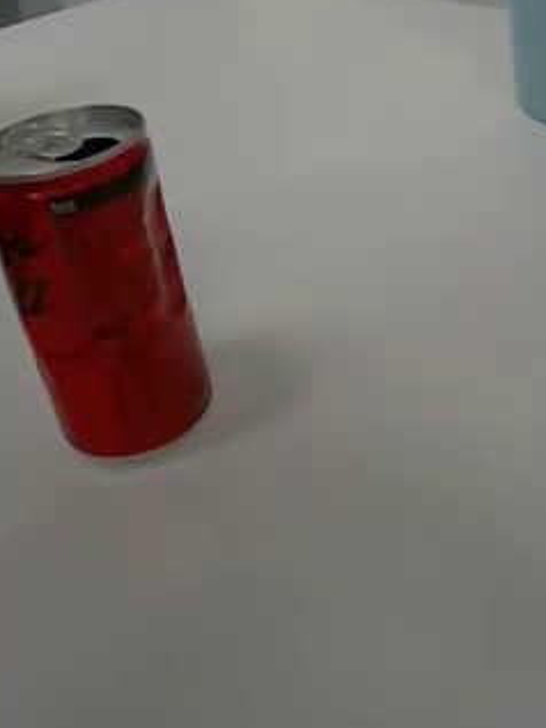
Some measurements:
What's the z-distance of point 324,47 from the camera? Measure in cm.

63.4cm

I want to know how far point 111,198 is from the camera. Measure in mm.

242mm

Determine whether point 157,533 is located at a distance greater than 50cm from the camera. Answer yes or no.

no

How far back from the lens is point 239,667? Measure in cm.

22.7cm

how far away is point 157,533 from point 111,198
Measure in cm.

9.6cm

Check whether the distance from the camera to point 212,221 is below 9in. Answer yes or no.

no

